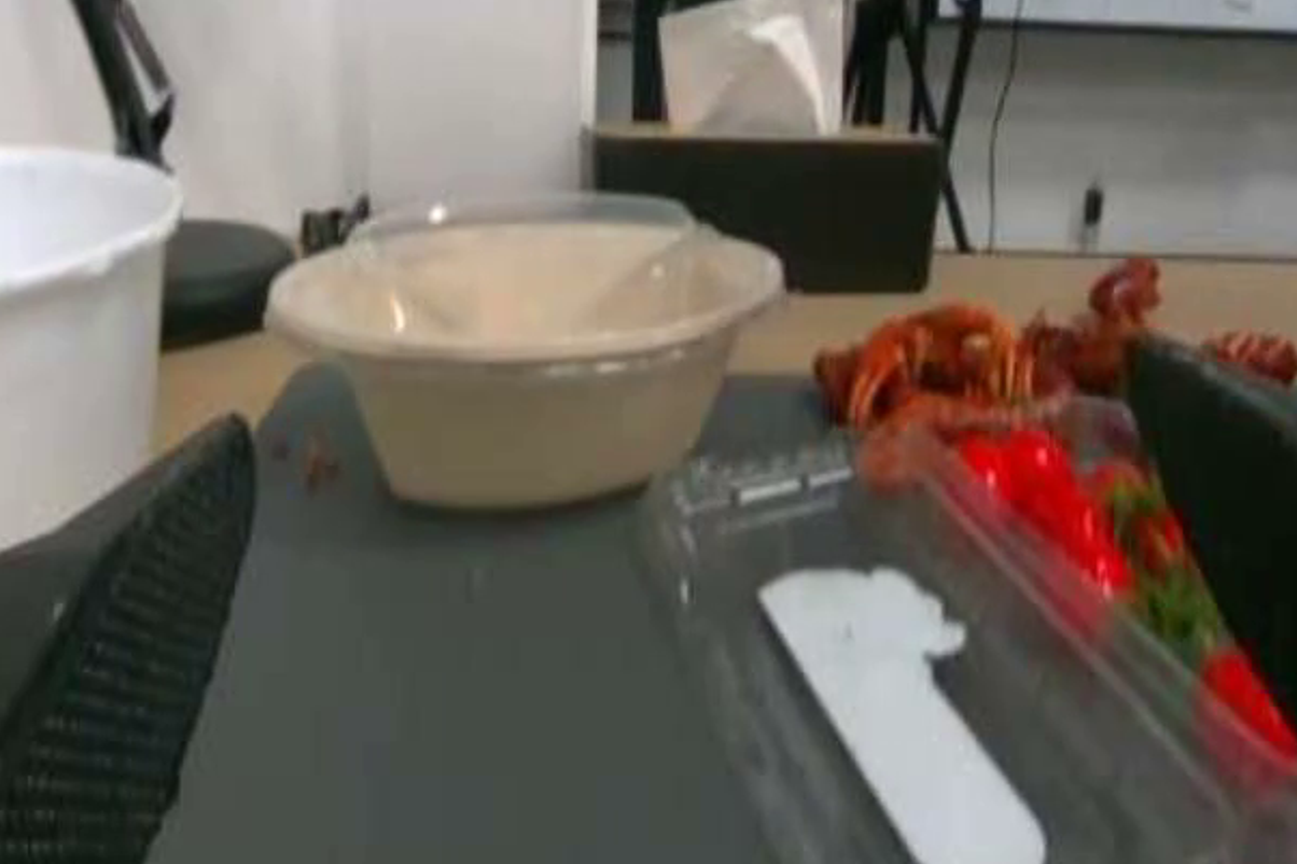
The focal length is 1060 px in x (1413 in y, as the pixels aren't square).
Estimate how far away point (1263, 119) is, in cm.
284.7
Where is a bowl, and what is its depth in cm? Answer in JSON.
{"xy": [550, 360], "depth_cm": 36.4}
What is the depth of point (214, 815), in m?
0.27
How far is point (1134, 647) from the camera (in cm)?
29.3
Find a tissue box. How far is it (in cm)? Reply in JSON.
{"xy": [845, 205], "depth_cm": 67.8}
